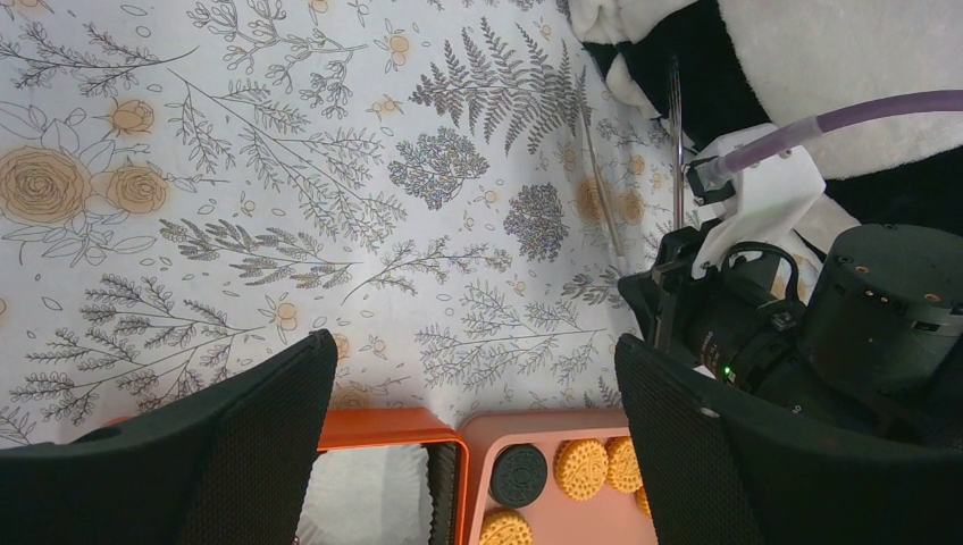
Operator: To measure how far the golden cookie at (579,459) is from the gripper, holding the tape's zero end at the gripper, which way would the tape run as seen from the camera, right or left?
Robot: right
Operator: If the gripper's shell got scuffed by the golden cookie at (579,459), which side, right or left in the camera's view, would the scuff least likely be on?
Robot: left
